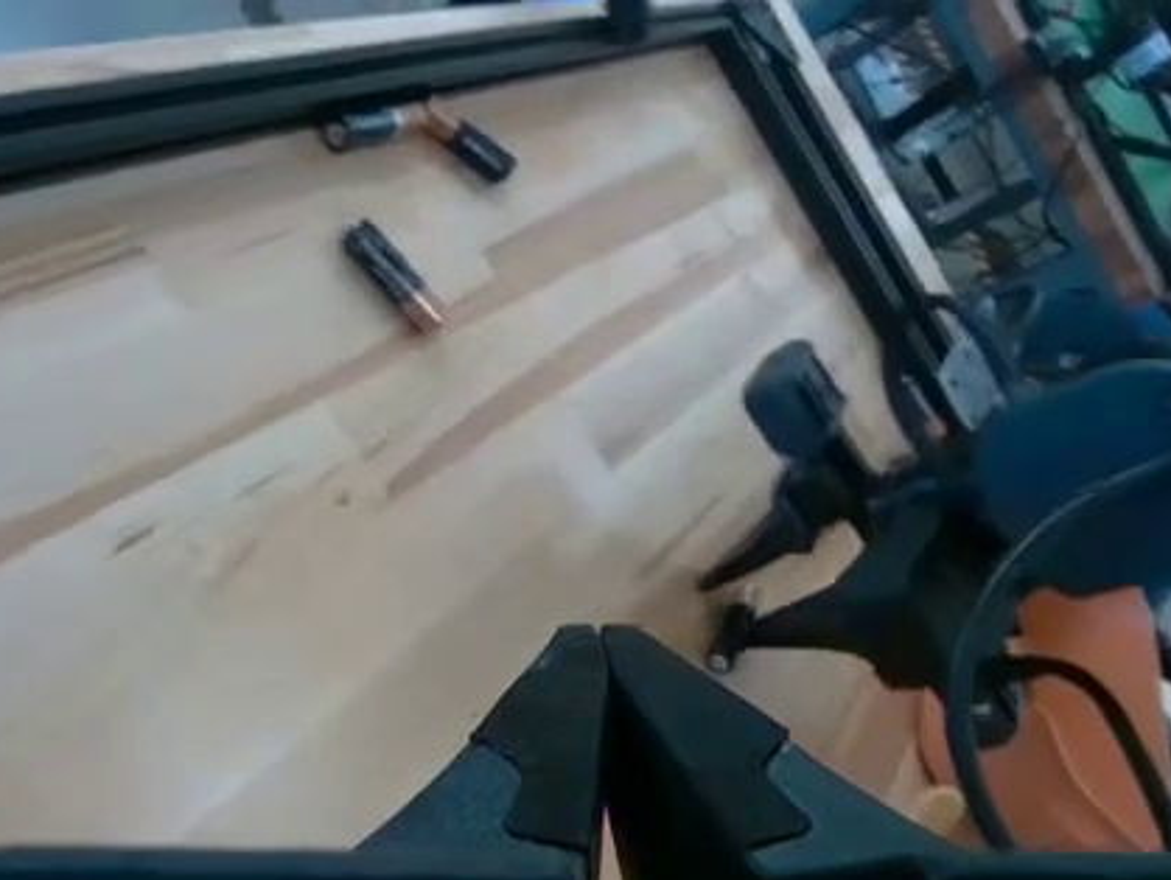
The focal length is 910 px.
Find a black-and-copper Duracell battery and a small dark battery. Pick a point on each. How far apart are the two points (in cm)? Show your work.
Black-and-copper Duracell battery: at (368, 248), depth ~ 34.6 cm
Small dark battery: at (373, 127), depth ~ 36.5 cm
Offset across the image ~ 5.4 cm
Depth offset = 36.5 - 34.6 = 1.9 cm
Distance = sqrt(offset across the image**2 + depth offset**2) = sqrt(5.4**2 + 1.9**2) = 5.7 cm
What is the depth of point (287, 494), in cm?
29.9
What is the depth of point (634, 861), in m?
0.087
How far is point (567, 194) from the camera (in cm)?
45.6
